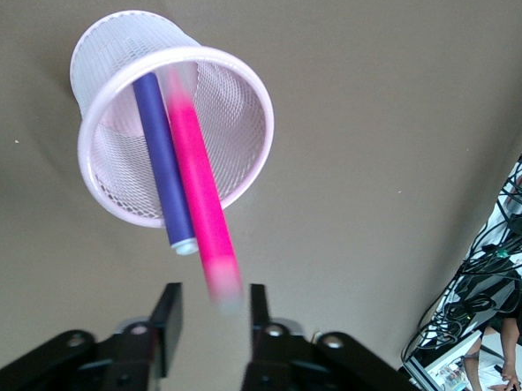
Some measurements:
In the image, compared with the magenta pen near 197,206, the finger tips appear lower.
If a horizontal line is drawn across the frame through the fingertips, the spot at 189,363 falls below it.
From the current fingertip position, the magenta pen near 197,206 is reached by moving 0.9 cm left, 5.0 cm up and 0.7 cm back.
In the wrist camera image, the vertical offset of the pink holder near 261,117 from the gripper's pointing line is 8.9 cm up.
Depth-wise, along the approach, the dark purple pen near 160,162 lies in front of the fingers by 0.8 cm.
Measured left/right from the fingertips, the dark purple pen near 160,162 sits 2.8 cm left.
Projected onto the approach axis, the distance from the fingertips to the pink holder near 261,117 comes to 1.5 cm.
